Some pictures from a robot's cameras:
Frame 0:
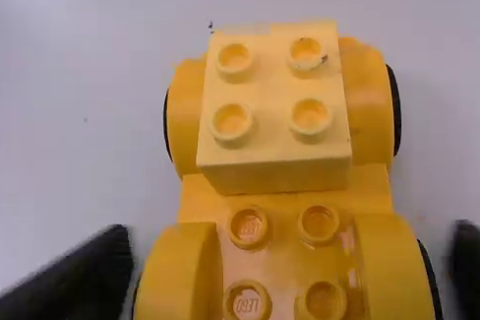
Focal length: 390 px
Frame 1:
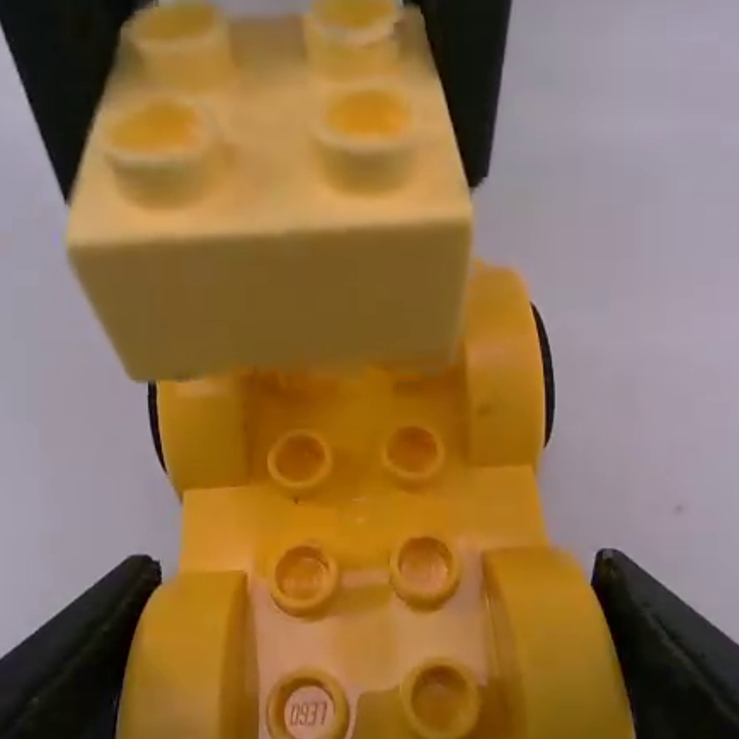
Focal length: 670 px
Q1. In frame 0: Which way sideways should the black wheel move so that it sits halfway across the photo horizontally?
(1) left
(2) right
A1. 1

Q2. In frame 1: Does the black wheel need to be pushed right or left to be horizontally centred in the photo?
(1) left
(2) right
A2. 1

